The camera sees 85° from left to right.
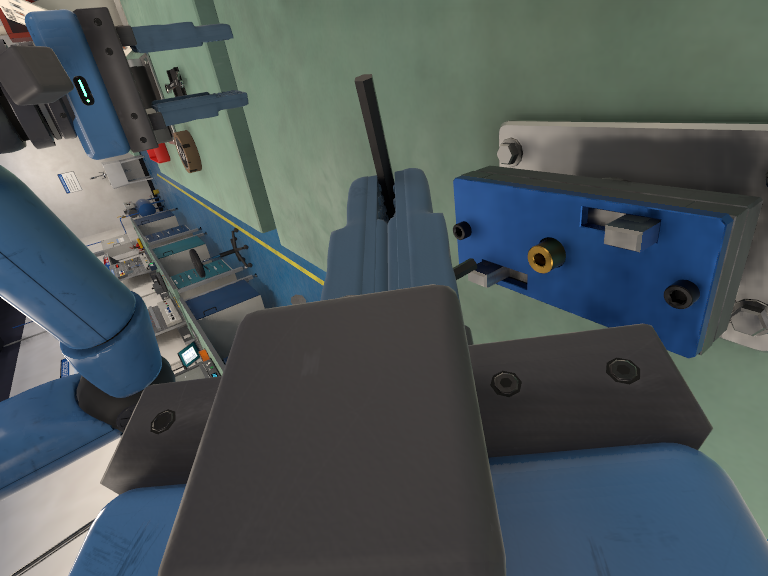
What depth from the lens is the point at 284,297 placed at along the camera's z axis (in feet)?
13.849

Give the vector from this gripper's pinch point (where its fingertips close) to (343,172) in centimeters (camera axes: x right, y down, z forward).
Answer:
(-4.9, -9.8, 31.5)

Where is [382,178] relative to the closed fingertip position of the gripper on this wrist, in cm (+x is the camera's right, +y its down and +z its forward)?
(-0.4, -0.6, -1.4)

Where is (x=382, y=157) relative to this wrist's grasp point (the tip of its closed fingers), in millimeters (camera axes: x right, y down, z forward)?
(-4, -12, -20)

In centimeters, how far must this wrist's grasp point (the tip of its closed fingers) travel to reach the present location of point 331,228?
40.8

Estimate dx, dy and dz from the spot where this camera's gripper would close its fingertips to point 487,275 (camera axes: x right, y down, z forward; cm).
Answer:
(5.3, 2.3, 7.5)

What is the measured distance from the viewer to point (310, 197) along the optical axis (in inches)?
22.53

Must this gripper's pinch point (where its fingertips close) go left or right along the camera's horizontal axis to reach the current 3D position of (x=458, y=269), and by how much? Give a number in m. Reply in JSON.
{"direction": "right", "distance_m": 0.030}

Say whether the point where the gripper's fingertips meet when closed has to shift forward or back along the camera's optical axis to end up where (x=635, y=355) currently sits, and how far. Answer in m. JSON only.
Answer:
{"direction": "back", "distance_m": 0.089}

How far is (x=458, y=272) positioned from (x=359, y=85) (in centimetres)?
9.3

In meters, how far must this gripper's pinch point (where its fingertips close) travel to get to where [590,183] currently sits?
0.103

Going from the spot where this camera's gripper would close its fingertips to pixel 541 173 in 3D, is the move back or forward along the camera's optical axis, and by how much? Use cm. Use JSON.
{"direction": "forward", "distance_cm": 6.7}

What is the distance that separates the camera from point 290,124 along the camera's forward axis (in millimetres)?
537

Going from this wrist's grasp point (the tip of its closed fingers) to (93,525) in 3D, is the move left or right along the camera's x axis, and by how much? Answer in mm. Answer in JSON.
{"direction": "left", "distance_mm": 48}

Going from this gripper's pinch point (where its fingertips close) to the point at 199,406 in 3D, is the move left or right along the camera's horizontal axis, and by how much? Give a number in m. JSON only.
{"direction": "left", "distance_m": 0.037}

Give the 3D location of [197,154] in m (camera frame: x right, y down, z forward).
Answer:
(-0.455, -0.326, 1.030)

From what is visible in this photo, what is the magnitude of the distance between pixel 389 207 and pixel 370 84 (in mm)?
41

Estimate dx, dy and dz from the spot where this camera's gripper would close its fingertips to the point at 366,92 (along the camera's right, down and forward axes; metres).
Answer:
(-0.009, -0.026, -0.034)

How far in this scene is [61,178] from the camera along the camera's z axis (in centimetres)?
940.5
